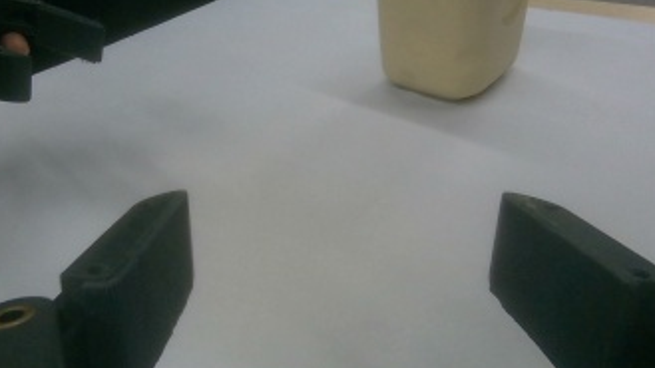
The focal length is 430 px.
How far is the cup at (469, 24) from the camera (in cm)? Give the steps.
Real size ≈ 9.8 cm
Edges: (379, 24), (522, 24)
Size in pixels = 522 - 379 = 143 px
Depth = focal length · real size / size in pixels = 430 · 9.8 / 143 = 29.5 cm
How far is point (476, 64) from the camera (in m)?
0.286
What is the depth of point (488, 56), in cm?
28.6
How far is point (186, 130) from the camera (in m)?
0.340
